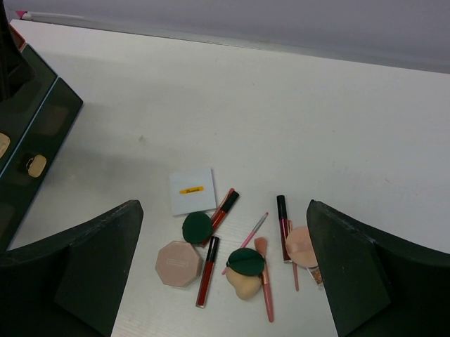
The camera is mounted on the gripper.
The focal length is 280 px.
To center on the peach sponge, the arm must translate right.
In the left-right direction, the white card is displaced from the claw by 5.2 cm left.
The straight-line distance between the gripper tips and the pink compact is 29.0 cm.
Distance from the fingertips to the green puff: 30.1 cm.
